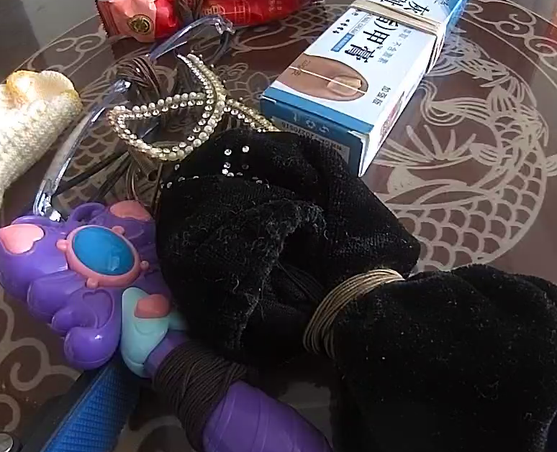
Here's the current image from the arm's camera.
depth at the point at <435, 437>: 7.1 cm
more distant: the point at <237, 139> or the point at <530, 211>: The point at <530, 211>
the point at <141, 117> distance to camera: 13.4 cm
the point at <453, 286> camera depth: 8.4 cm
